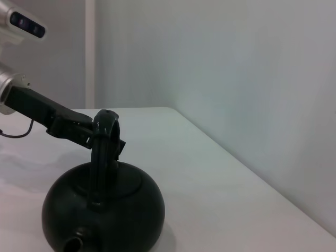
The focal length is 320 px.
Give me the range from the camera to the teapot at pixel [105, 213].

30.4 centimeters.

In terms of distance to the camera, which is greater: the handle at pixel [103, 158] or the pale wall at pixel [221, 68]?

The pale wall.

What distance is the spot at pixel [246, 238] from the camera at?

41.3 centimeters.

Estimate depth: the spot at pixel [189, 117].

75.9 centimeters.

